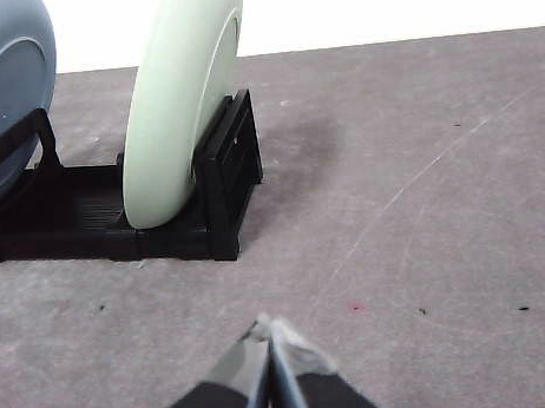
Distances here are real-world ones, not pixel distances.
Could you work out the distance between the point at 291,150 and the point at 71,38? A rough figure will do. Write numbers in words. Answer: Forty-six centimetres.
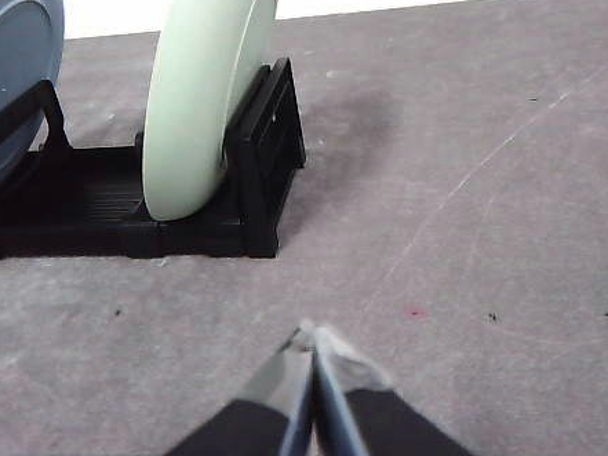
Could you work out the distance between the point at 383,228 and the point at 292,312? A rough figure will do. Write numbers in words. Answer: Eight centimetres.
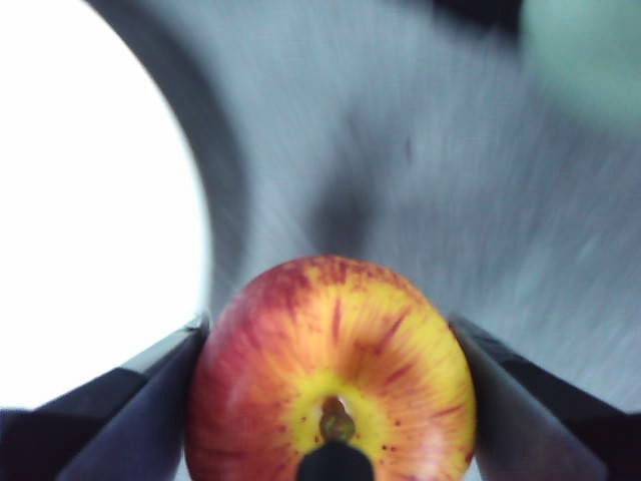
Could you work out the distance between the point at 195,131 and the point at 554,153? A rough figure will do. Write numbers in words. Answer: Fourteen centimetres.
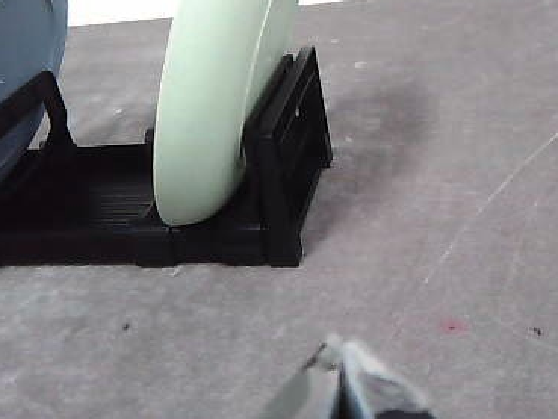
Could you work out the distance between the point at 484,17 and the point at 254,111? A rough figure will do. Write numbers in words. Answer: Thirty-eight centimetres.
